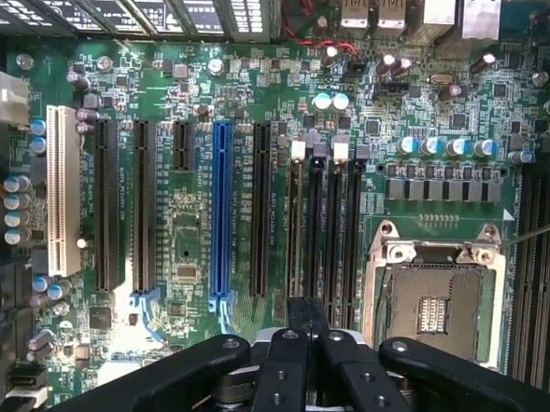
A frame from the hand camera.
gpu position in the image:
Not in view.
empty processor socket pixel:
436,302
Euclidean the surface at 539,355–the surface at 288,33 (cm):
22
